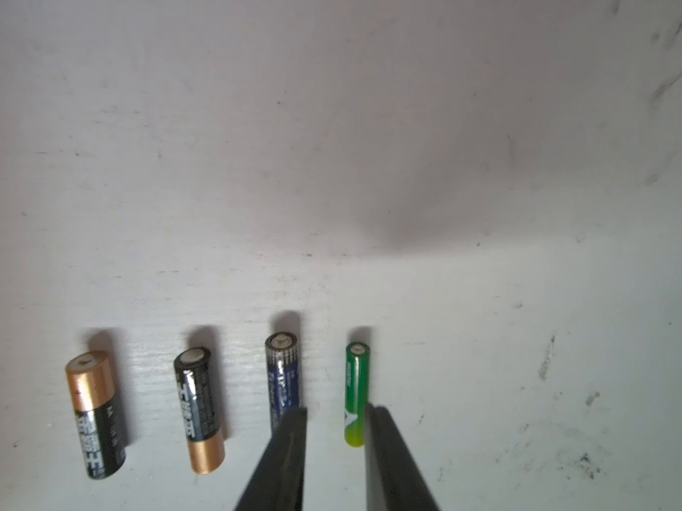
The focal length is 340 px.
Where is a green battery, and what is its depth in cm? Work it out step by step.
Location: (354, 393)
Opposite edges: (356, 447), (358, 341)
Apparent size = √((358 − 356)² + (447 − 341)²) = 106 px
True size ≈ 4.5 cm
Distance from the camera = focal length × true size / apparent size = 340 × 4.5 / 106 = 14.4 cm
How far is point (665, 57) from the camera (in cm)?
12.3
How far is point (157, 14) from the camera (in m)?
0.109
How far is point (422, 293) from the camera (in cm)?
14.0
